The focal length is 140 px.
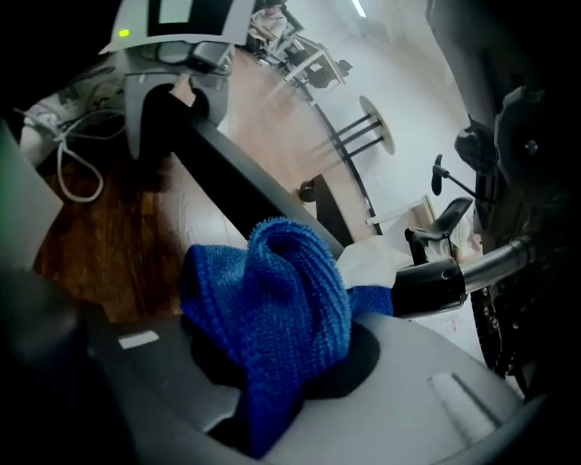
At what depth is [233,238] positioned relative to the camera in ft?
0.711

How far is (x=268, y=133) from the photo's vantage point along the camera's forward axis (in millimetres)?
450

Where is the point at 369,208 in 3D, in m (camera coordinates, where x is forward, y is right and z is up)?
(2.175, 1.411, 0.339)

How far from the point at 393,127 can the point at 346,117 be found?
0.853m

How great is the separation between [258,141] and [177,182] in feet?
0.995

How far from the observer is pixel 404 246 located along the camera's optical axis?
1925mm

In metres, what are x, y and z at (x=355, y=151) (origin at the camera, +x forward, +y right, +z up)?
(2.028, 1.133, 1.313)

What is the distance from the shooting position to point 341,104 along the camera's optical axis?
1930mm

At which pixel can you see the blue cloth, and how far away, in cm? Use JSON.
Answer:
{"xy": [272, 300], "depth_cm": 5.6}

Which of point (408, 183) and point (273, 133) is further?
point (408, 183)

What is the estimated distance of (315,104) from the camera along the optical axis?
84.76 inches

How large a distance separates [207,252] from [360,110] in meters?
2.981

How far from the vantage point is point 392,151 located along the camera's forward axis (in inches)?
62.53

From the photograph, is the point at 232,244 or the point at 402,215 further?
the point at 402,215

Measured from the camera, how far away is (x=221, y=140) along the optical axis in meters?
0.096

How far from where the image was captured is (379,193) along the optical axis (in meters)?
2.091

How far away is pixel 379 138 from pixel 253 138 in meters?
2.378

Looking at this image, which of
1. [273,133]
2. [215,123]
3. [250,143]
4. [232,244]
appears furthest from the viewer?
[273,133]
